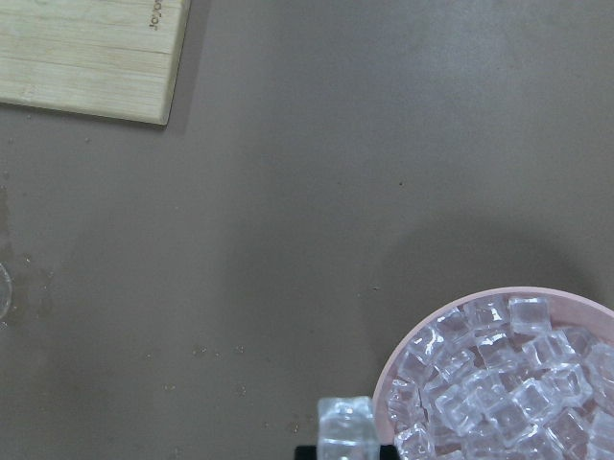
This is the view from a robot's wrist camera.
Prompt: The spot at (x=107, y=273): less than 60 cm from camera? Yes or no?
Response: Yes.

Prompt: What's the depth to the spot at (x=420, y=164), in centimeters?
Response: 39.1 cm.

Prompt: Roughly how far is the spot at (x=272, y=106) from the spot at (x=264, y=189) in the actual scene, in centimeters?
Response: 7.8 cm.

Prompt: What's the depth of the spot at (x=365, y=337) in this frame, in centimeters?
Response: 39.1 cm.

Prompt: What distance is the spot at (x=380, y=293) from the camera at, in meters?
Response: 0.391 m.

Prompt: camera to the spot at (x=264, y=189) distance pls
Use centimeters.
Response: 41.2 cm.

